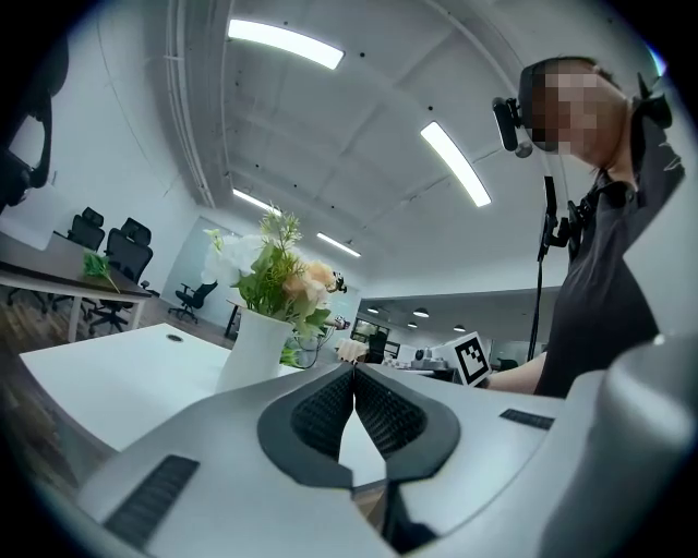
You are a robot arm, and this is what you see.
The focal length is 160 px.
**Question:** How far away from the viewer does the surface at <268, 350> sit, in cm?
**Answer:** 19.2 cm

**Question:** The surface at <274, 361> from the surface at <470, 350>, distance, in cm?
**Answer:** 25.9 cm

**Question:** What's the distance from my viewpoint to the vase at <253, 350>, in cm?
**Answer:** 18.4 cm

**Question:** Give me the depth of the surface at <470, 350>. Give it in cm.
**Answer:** 17.4 cm

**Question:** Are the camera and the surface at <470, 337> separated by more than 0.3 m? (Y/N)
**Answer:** N

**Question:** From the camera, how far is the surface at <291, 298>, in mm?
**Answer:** 215 mm

